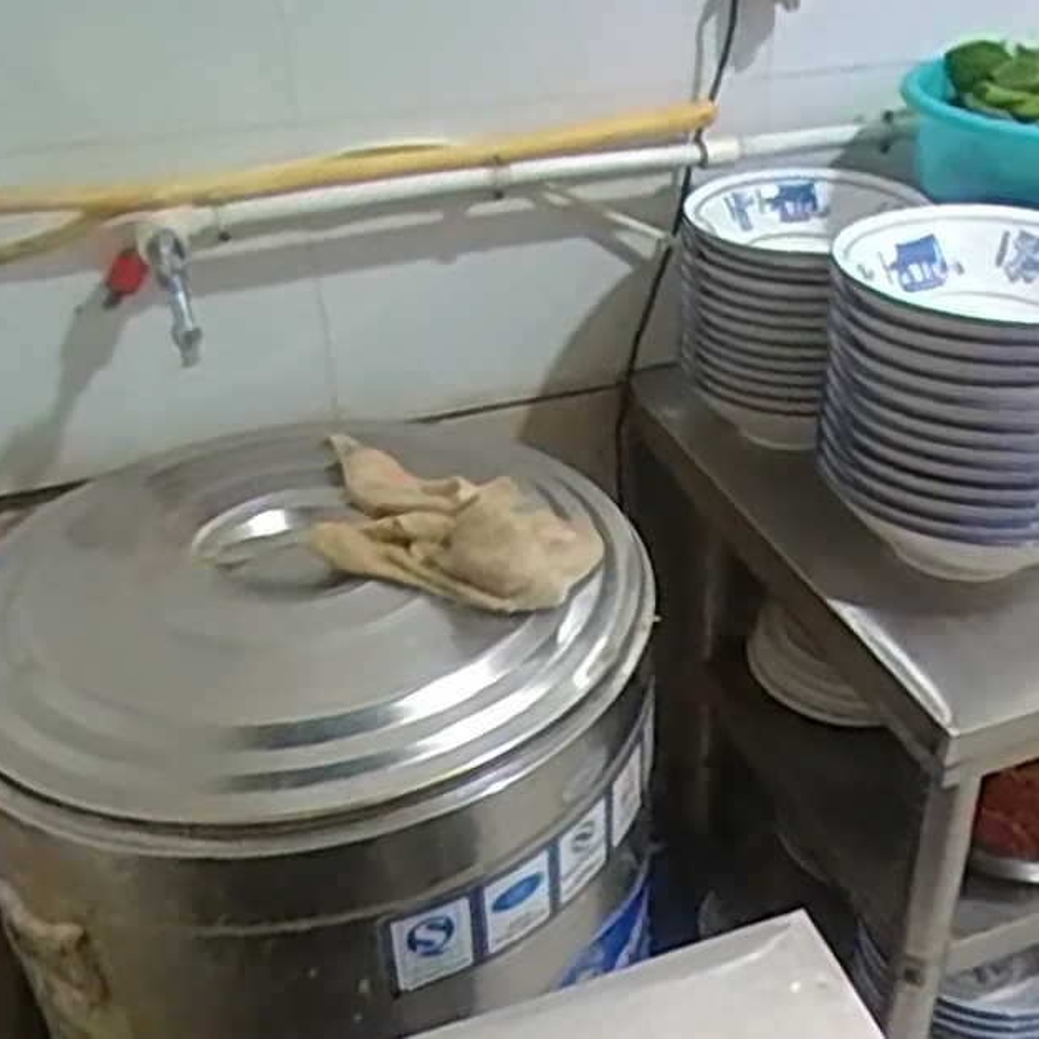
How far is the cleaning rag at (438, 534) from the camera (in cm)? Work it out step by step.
Edges: (343, 486), (604, 554)
True size ~ 18.9 cm
Size in the image = sqrt((604 - 343)**2 + (554 - 486)**2) = 270 px
Focal length ~ 1240 px
Depth = focal length * true size / size in the image = 1240 * 18.9 / 270 = 86.8 cm
